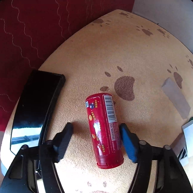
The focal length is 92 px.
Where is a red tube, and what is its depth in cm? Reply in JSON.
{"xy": [104, 128], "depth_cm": 9.6}
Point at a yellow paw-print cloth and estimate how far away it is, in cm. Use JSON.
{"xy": [125, 51], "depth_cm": 16.3}
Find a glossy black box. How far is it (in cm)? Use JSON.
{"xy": [35, 106], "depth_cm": 12.0}
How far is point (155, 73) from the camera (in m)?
0.151
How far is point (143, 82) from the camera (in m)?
0.144
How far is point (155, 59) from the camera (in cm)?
16.3
